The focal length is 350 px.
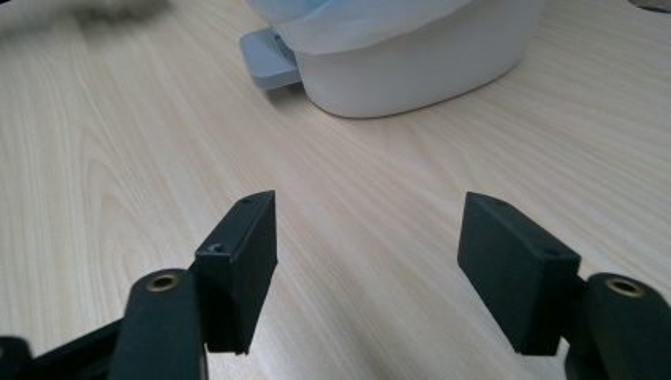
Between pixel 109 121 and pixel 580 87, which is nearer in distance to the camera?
pixel 580 87

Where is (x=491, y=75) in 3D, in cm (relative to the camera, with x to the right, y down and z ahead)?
(10.9, -8.0, 23.8)

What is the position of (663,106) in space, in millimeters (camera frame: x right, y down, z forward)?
(208, -52, 216)

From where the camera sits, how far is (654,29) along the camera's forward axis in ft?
0.870

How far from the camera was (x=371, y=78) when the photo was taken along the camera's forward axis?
20.9cm

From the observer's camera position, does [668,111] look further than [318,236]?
Yes

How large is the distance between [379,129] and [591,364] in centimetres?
18.5

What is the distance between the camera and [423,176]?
0.204 metres

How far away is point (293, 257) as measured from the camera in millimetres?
182

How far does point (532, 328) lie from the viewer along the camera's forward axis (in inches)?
2.87

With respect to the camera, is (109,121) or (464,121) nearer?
(464,121)

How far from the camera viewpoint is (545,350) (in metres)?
0.074

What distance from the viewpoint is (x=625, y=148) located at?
0.200 meters

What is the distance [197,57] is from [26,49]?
20.8 cm

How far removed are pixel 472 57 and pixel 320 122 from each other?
107 millimetres

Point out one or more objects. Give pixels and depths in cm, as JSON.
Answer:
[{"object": "pedal", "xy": [271, 59], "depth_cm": 24.4}, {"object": "bin", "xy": [420, 72], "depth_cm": 21.2}]

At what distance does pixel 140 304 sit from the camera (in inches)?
2.38

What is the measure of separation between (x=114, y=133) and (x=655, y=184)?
351 millimetres
